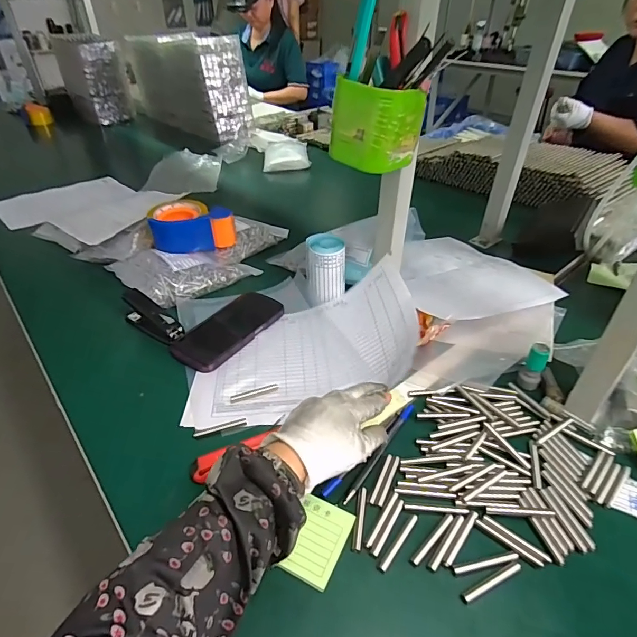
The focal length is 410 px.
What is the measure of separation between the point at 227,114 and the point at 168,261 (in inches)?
40.55

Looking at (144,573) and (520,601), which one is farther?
(520,601)

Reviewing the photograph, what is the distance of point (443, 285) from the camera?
656mm

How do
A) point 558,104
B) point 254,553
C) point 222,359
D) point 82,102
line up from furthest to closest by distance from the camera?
point 82,102 → point 558,104 → point 222,359 → point 254,553

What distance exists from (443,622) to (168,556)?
215mm

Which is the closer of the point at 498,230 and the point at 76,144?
the point at 498,230

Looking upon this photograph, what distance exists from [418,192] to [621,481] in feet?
3.02

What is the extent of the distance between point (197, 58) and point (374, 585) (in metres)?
1.54

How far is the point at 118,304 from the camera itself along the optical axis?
65.4 centimetres

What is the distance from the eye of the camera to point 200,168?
1.21m

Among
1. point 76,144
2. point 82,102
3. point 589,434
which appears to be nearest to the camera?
point 589,434

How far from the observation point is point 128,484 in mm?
411

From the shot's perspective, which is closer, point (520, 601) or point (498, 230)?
point (520, 601)

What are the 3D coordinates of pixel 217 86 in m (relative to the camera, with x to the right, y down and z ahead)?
(-0.348, -0.797, 1.423)

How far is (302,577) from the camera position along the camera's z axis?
0.34m

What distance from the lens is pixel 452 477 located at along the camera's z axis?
40.3cm

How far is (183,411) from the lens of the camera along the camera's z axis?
0.49 meters

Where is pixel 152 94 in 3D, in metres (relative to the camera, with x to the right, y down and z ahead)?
(-0.712, -0.958, 1.771)

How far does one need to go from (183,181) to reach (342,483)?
1012mm

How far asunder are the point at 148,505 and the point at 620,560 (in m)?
0.42

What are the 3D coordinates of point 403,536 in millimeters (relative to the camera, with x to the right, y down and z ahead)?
(75, 193, 367)

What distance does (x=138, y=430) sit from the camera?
0.47m

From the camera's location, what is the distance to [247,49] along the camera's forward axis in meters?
2.22
